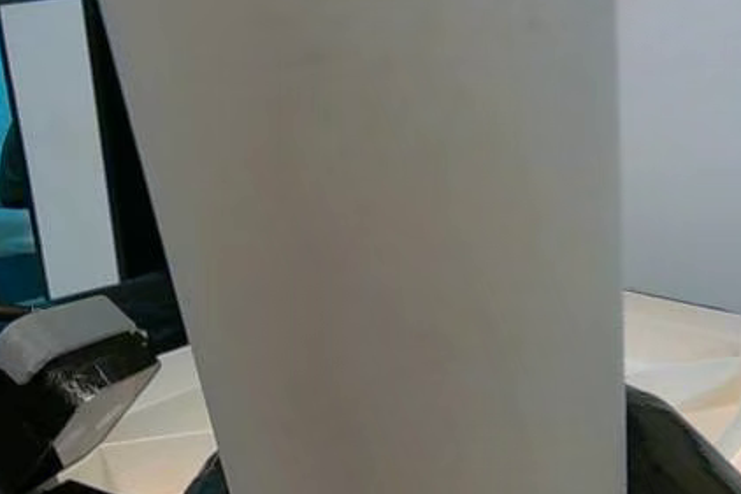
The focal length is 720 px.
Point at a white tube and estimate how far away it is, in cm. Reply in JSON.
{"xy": [373, 115], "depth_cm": 5.2}
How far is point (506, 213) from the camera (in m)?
0.054
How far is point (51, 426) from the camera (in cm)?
15.9
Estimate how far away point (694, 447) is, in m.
0.067
